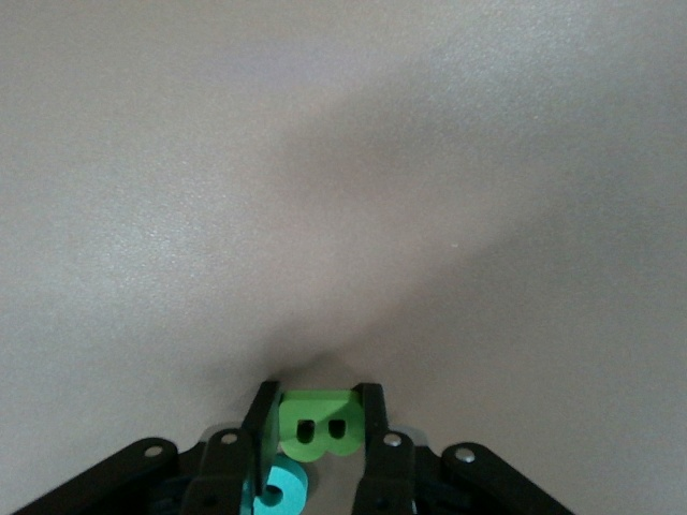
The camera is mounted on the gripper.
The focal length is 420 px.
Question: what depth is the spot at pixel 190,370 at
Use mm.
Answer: I'd estimate 155 millimetres.

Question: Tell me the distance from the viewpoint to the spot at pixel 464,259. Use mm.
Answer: Estimated at 150 millimetres.

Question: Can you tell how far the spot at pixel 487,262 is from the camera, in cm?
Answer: The camera is 15.0 centimetres from the spot at pixel 487,262.

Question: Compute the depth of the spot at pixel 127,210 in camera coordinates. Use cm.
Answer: 14.4 centimetres or so.

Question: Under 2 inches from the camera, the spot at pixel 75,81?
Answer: No

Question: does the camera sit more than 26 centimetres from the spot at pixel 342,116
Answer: No

